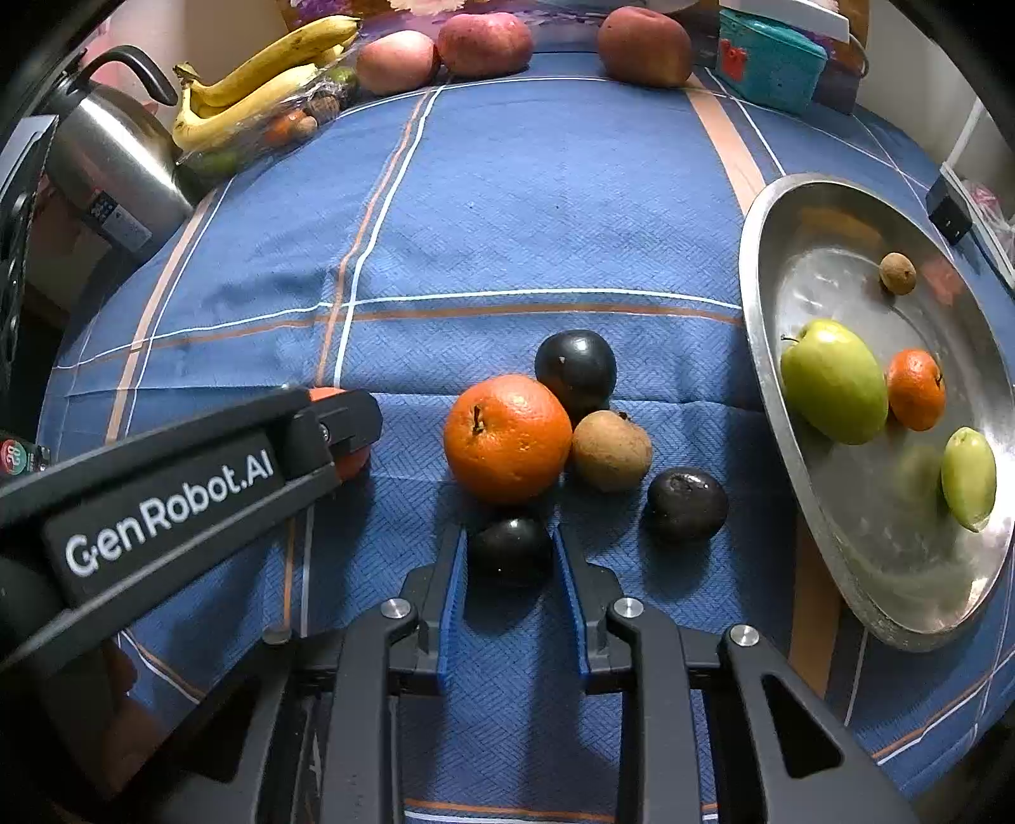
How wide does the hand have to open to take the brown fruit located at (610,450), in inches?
Around 1.0 in across.
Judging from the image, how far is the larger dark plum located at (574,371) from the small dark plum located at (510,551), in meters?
Best guess: 0.059 m.
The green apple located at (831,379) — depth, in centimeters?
9.5 cm or so.
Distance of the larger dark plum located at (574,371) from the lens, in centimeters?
The depth is 12.1 cm.
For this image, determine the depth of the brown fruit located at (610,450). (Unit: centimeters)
Close to 11.2 cm.
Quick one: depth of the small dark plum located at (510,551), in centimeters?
11.2 cm from the camera.
